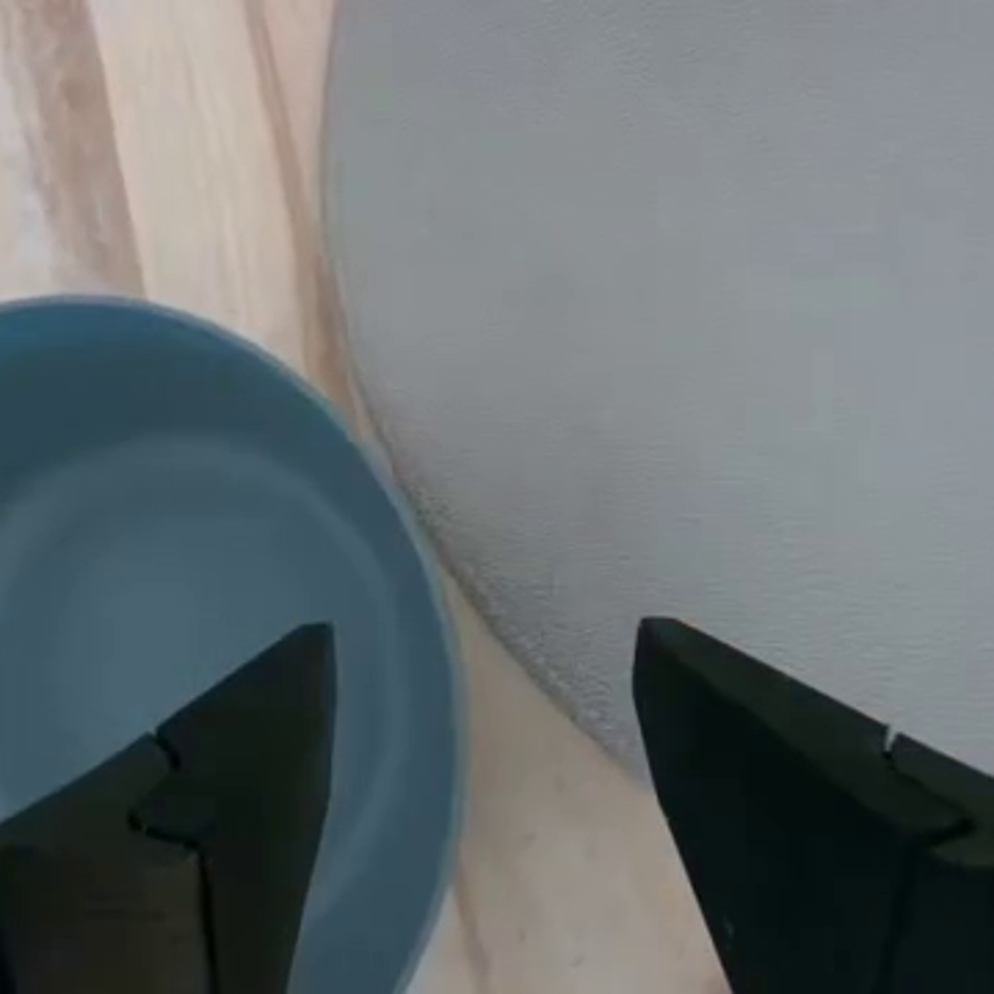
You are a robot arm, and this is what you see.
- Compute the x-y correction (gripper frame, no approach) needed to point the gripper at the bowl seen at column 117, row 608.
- left by 0.080m; down by 0.046m
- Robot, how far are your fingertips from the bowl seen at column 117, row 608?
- ~0.136m
